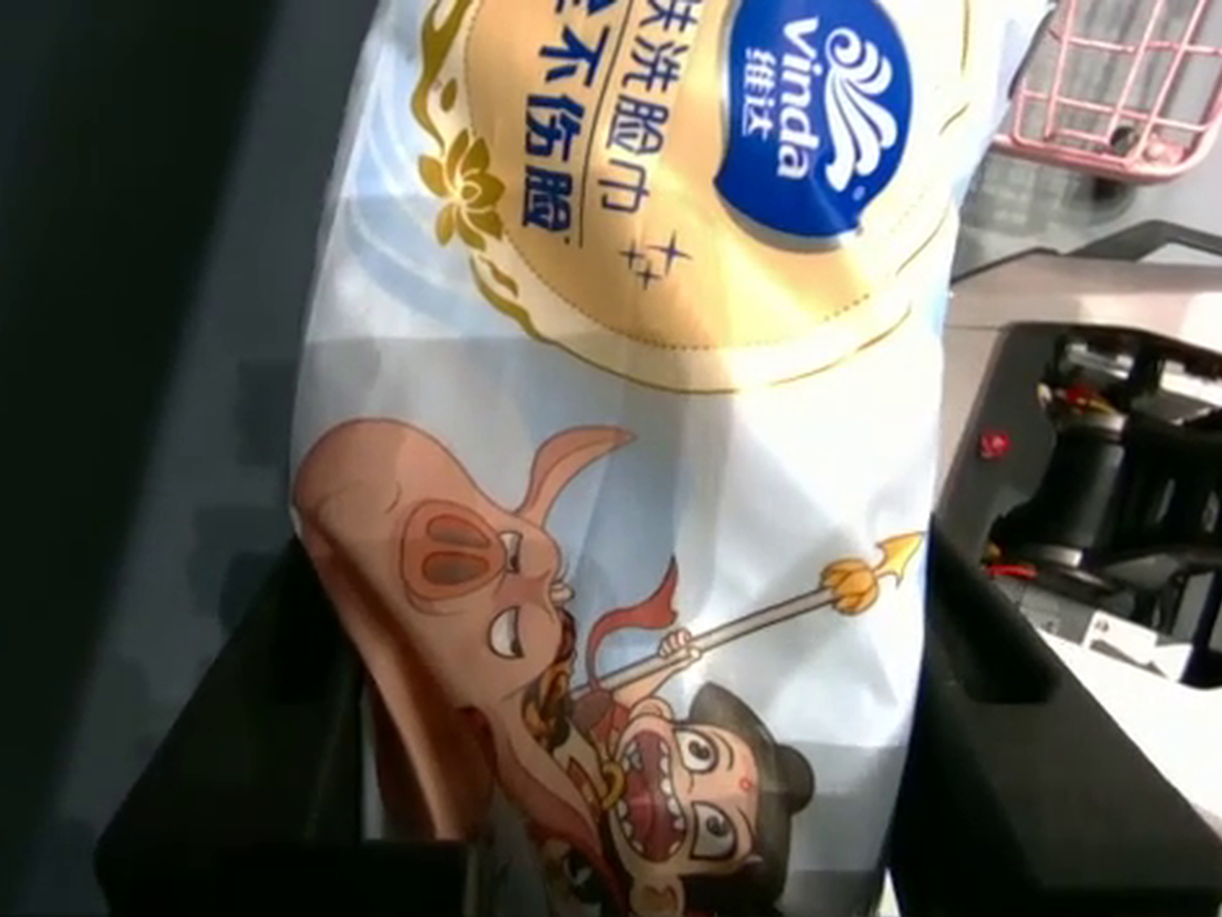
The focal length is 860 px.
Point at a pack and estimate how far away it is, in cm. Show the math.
Location: (622, 519)
Edge pixels: (302, 373), (934, 489)
Size in the image = sqrt((934 - 302)**2 + (489 - 373)**2) = 643 px
Physical size ~ 6.9 cm
Depth = focal length * physical size / size in the image = 860 * 6.9 / 643 = 9.2 cm
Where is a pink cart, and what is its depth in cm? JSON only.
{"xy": [1168, 76], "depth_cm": 102.8}
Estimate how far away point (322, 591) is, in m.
0.108
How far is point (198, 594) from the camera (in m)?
0.210
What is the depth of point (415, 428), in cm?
9.1
